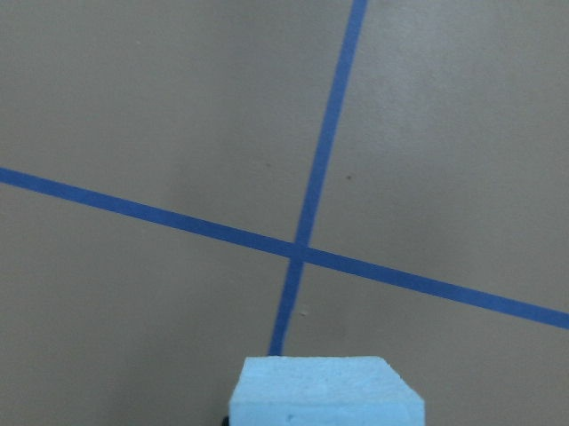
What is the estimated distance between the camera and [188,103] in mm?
285

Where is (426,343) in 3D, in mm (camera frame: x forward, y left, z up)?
(264, -91, -85)

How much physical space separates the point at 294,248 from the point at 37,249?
178 mm

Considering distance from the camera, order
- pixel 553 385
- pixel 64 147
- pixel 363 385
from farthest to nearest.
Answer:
pixel 64 147, pixel 553 385, pixel 363 385

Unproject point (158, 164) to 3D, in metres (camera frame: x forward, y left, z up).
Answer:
(0.283, 0.087, 0.032)

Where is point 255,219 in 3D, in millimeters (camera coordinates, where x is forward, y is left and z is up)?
(277, 20, -5)

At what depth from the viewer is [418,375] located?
263 mm

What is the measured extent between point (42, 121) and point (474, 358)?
0.33 meters

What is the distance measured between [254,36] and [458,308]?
0.23 meters

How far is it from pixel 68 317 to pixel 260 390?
207 millimetres

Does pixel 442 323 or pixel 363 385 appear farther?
pixel 442 323

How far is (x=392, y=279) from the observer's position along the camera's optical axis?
268mm

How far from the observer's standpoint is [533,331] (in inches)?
10.27

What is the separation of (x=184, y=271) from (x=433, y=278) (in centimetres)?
16.5

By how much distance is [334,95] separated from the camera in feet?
0.92

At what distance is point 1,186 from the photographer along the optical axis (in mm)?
288

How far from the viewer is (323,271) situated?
0.27 metres

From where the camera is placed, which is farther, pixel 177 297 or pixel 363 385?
pixel 177 297

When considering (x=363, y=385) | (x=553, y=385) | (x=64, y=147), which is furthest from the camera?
(x=64, y=147)

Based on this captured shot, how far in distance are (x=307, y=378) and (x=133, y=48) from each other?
0.26m

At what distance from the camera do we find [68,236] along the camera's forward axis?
283 mm

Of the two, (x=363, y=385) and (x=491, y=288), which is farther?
(x=491, y=288)

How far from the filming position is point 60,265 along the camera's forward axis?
0.28 meters
